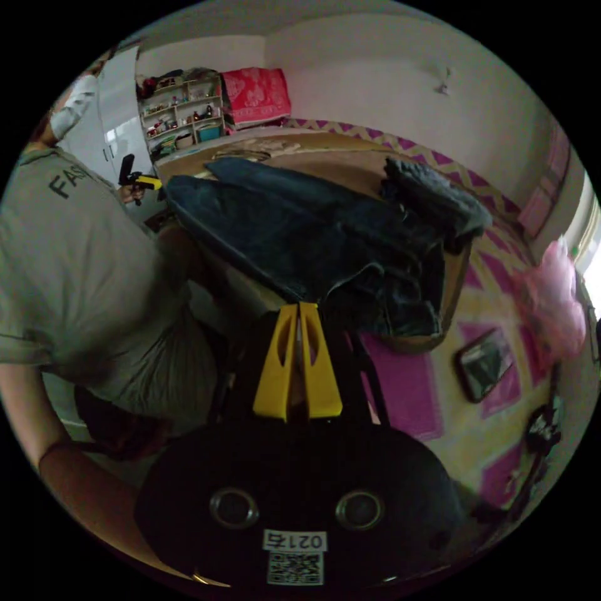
Operator: Could you estimate how far the point at (340, 203) is from the camera?
Robot: 496 millimeters
Operator: The point at (377, 354) is how far from the camera?
Robot: 279 millimeters
Operator: What's the depth of the point at (342, 200) in this frame?
Robot: 508 millimeters
Operator: Does the point at (334, 200) or the point at (438, 350) sit farther from the camera?
Robot: The point at (334, 200)
Operator: Let me know the depth of the point at (432, 242).
Robot: 357 millimeters
Operator: Can you tell how far the point at (227, 172) is from the camera?
Robot: 694 millimeters
